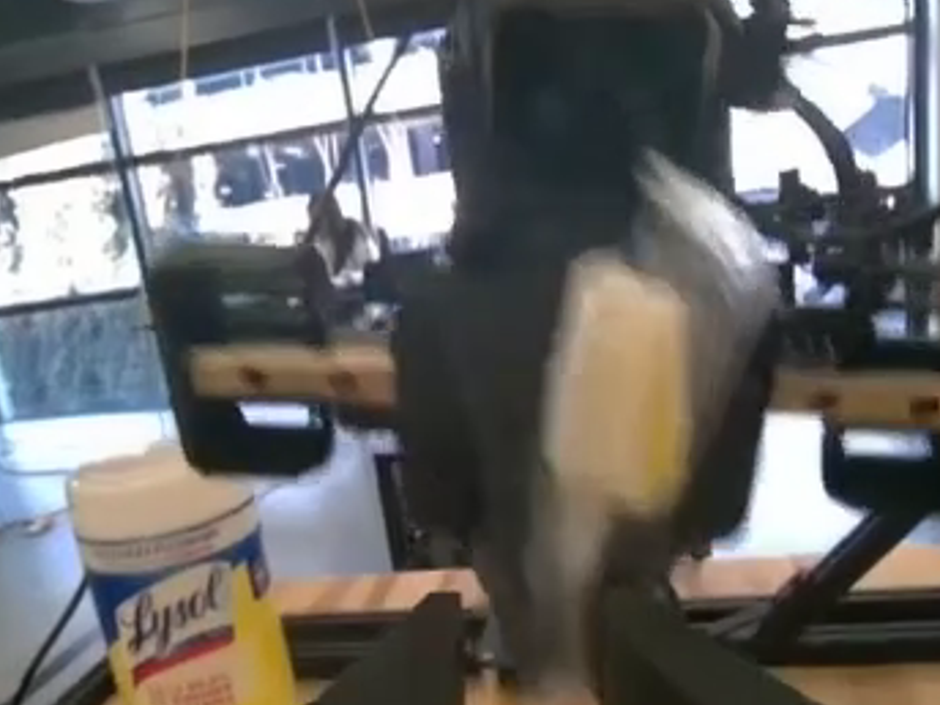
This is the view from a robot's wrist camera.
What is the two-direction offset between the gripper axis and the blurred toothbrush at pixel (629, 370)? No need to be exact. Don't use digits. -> right by twelve millimetres; up by twenty-eight millimetres
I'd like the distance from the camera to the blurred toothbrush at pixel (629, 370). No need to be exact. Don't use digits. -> one hundred twelve millimetres
